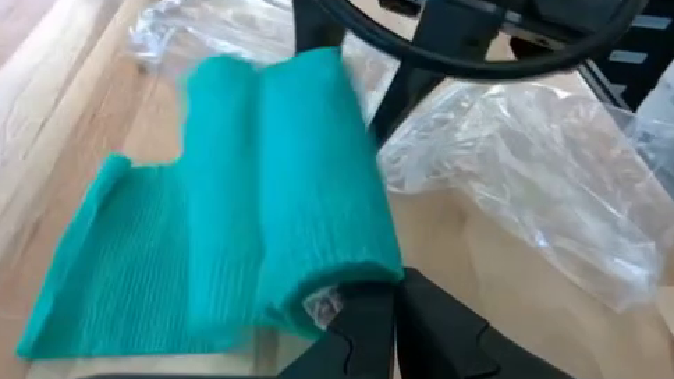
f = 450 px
### Please tell me the depth of the spot at <291, 50> as seen from the camera. Measure in inches.
13

### Please tell me the depth of the spot at <642, 275> as seen from the camera. Measure in inches.
9

### Please tell me the depth of the spot at <571, 241> as seen from the camera. Measure in inches.
9

